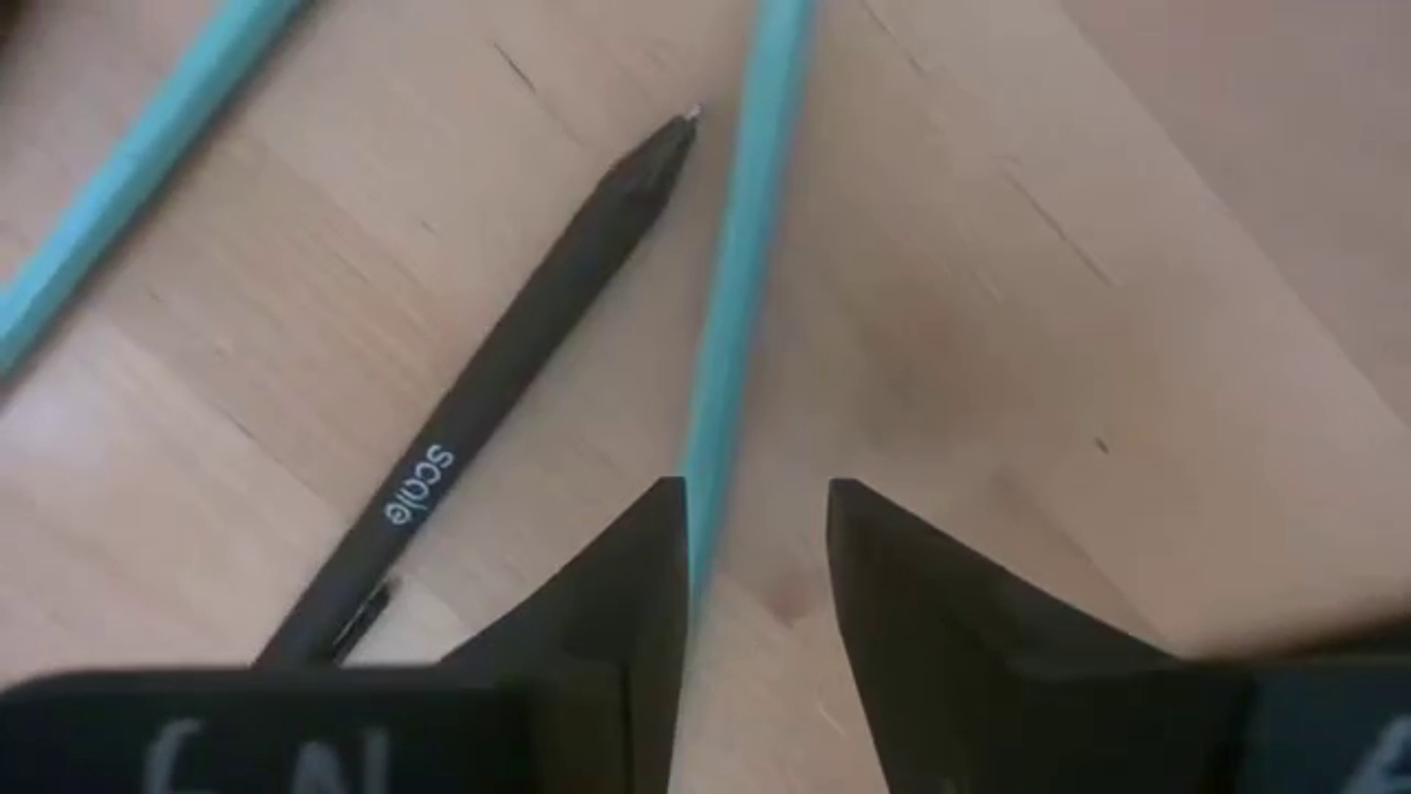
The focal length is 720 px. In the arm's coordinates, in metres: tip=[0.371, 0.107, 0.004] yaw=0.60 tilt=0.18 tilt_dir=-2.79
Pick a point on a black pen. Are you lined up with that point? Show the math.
Black pen: pixel (519, 331)
Where the gripper would land: (779, 484)
Gap right in the picture ≈ -0.040 m
Gap up in the picture ≈ 0.026 m
Picture right, in the arm's axes = (cos(yaw), sin(yaw)) = (cos(0.60), sin(0.60)) = (0.825, 0.565)
Picture up, in the arm's axes = (-sin(yaw), cos(yaw)) = (-0.565, 0.825)
Move = gap right × picture right + gap up × picture up = -0.040 × (0.825, 0.565) + 0.026 × (-0.565, 0.825) = (-0.048, -0.001) m
Target = tip + move = (0.371, 0.107) + (-0.048, -0.001) = (0.323, 0.106) m
Distance to move = √((-0.048)² + (-0.001)²) = 0.048 m
Lined up (within 0.02 m)? 0.048 ≥ 0.02, so no
